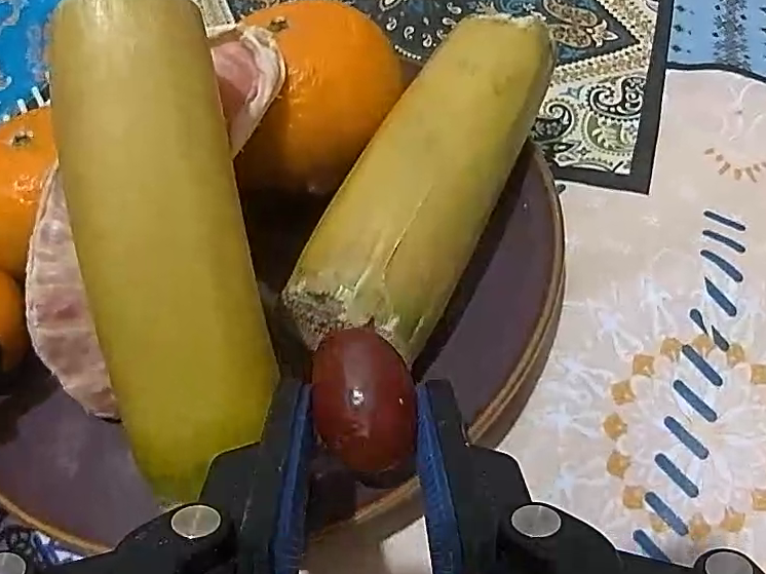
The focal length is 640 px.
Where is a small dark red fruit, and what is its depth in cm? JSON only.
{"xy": [366, 406], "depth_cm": 11.1}
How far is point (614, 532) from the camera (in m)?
0.129
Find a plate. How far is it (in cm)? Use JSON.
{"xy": [492, 321], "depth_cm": 14.9}
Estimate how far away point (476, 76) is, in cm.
16.1
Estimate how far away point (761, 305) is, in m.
0.149
